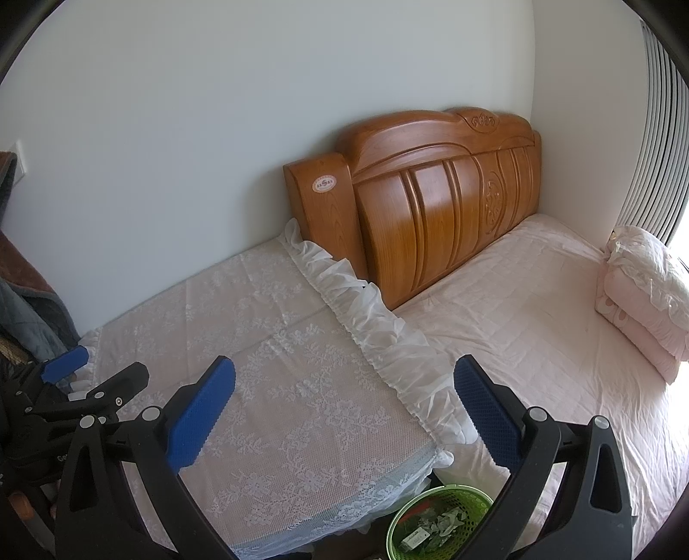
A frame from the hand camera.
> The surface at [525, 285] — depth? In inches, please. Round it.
35 inches
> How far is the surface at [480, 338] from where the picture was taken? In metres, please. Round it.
0.75 metres
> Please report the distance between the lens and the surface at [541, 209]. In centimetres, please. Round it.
129 centimetres
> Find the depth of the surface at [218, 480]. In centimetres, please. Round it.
26 centimetres
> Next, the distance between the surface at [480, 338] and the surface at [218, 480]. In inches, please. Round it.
31 inches
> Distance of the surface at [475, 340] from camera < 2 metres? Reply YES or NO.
YES
